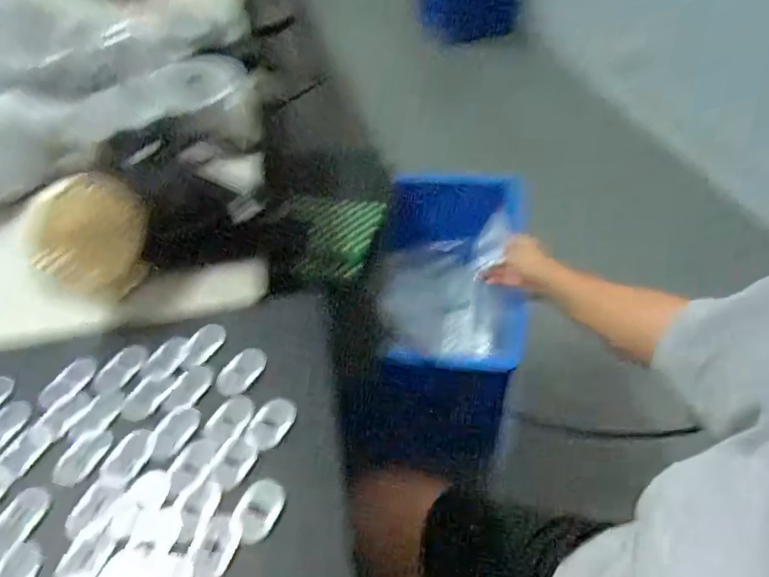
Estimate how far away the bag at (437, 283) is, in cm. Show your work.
Edges: (489, 218), (488, 356)
Real size ≈ 23.6 cm
Size in pixels = √((489 − 488)² + (356 − 218)²) = 138 px
Focal length ≈ 510 px
Depth = focal length × real size ÷ size in pixels = 510 × 23.6 ÷ 138 = 87.2 cm
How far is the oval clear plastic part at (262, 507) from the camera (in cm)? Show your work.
Edges: (275, 480), (241, 543)
Real size ≈ 4.6 cm
Size in pixels = √((275 − 241)² + (543 − 480)²) = 72 px
Depth = focal length × real size ÷ size in pixels = 510 × 4.6 ÷ 72 = 32.6 cm
